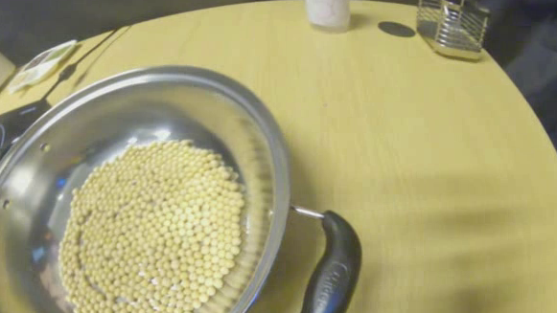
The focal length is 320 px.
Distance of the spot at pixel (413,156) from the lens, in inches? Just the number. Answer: 10.0
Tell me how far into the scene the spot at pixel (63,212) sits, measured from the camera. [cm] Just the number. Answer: 23.0
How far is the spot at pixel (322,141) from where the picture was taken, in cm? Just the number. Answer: 27.4
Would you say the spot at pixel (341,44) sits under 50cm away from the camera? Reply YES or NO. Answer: YES
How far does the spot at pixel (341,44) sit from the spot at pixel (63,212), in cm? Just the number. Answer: 39.3
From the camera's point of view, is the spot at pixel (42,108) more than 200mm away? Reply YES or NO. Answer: YES
